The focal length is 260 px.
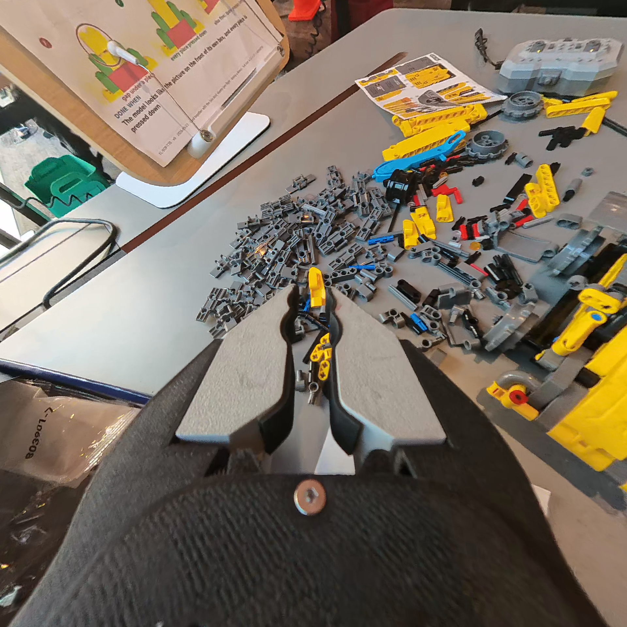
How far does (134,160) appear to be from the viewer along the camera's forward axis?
0.240 meters

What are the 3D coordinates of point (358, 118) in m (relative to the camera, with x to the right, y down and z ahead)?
(0.063, -0.275, 0.370)

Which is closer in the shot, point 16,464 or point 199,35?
point 16,464

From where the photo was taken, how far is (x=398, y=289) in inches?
8.85

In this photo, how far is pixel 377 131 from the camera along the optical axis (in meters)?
0.345

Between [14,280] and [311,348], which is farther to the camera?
[14,280]

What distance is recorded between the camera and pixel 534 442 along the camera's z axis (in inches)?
6.28

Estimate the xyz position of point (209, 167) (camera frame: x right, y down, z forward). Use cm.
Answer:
(-14.9, -21.0, 37.8)

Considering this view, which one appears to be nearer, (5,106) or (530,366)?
(530,366)

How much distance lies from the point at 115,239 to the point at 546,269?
0.470 m

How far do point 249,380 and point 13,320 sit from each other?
1.317ft

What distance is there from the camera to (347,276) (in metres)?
0.237

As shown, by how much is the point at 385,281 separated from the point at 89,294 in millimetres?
331

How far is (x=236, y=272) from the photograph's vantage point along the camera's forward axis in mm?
258

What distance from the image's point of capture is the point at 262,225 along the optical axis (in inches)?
11.64

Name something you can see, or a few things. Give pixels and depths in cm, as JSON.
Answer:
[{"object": "paper stand", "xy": [142, 68], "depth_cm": 22.9}, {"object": "sticker sheet", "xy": [427, 85], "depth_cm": 37.3}, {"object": "grey hub box", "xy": [559, 64], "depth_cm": 28.1}]

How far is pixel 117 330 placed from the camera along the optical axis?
0.269m

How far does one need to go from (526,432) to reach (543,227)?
17.7cm
